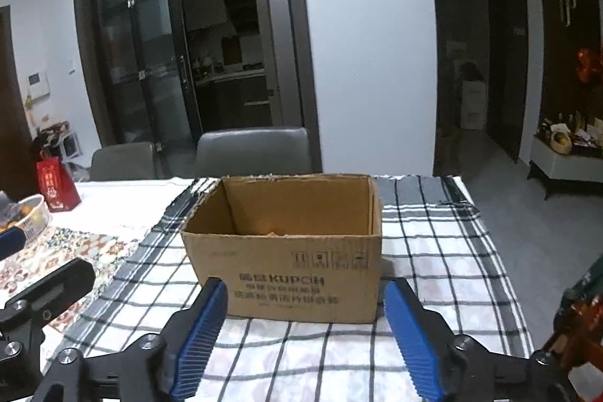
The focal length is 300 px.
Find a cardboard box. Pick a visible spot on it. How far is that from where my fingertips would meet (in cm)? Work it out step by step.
Where the fingertips would meet: pixel (308, 283), depth ≈ 12.9 cm
Cardboard box: pixel (295, 246), depth ≈ 31.6 cm
Forward = object depth - fingertip depth = 31.6 - 12.9 = 18.7 cm
Right of the fingertips ≈ -1.3 cm
Down from the fingertips ≈ 1.2 cm
Distance = sqrt(forward^2 + right^2 + down^2) = sqrt(18.7^2 + (-1.3)^2 + 1.2^2) = 18.8 cm
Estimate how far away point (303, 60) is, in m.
1.345
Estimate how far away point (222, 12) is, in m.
3.139
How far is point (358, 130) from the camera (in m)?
1.480
